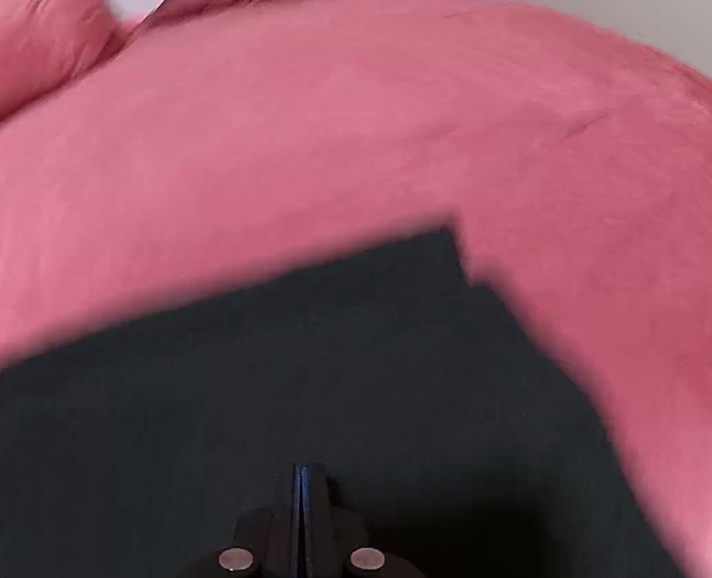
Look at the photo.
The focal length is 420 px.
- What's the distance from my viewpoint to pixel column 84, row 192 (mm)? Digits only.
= 374
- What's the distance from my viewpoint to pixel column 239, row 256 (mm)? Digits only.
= 274
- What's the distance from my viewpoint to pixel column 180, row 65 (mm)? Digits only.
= 624
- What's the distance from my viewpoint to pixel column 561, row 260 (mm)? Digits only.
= 261
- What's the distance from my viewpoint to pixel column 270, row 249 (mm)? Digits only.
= 275
